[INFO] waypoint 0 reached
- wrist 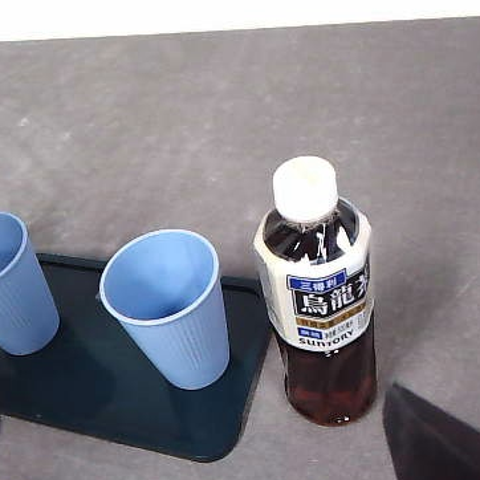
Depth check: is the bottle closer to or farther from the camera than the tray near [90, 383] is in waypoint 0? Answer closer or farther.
closer
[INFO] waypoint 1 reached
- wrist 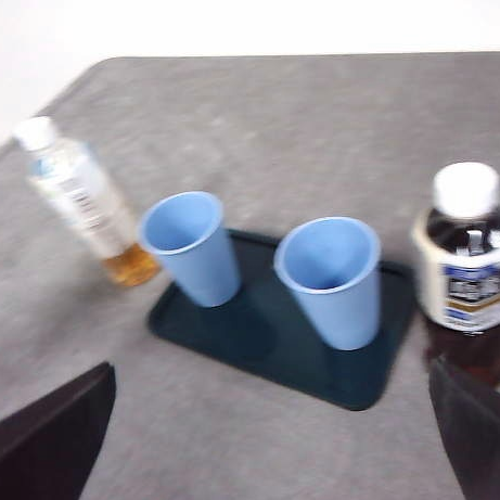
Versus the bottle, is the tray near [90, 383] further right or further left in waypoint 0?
left
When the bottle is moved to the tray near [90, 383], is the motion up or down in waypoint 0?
down
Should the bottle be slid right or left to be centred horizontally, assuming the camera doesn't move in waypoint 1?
right
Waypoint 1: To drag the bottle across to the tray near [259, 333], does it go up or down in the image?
down
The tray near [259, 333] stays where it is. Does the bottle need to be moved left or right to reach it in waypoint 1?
right
